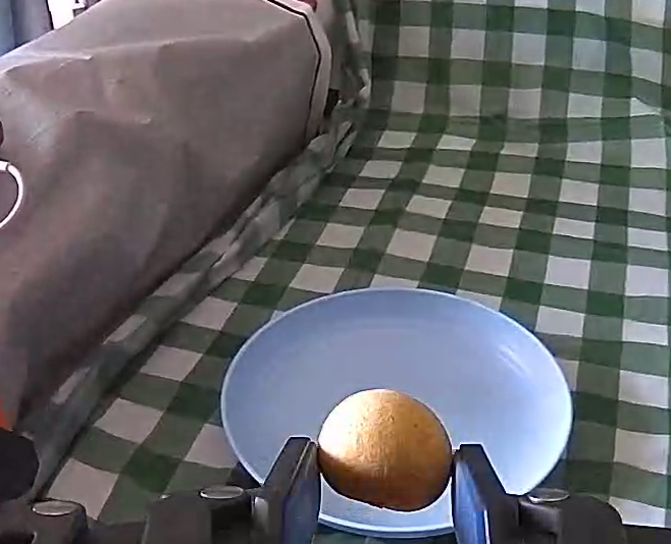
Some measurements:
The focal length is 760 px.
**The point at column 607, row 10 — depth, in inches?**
27 in

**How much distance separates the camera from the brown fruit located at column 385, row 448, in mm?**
128 mm

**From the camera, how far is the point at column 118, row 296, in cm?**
49 cm

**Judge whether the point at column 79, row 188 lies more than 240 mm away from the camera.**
yes

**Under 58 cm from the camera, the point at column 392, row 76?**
no

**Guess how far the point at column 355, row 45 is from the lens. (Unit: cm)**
73 cm

